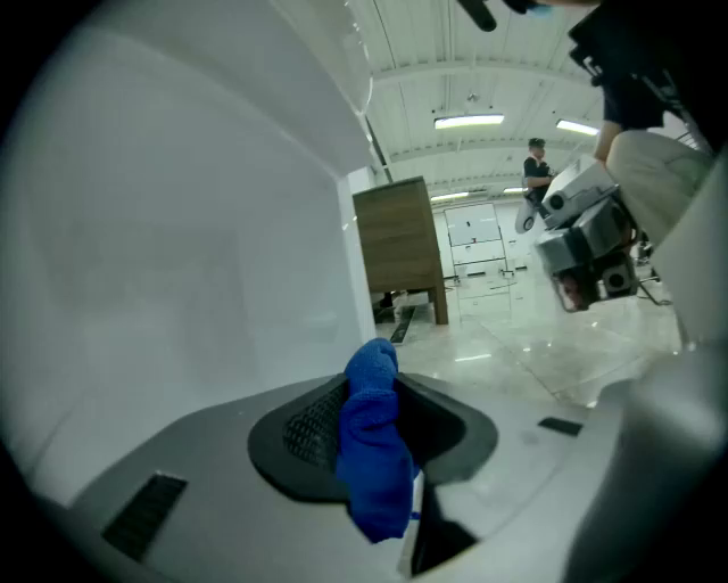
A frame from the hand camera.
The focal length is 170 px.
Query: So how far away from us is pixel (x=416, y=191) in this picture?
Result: approx. 75.5 cm
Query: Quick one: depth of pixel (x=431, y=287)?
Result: approx. 79.9 cm
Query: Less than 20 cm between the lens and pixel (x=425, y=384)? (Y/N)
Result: Y
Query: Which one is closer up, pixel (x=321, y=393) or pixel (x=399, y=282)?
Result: pixel (x=321, y=393)
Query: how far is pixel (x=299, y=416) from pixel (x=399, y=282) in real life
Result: approx. 83.0 cm
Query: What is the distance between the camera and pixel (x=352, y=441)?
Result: approx. 7.9 cm
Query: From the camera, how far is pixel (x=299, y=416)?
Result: approx. 6.0 cm
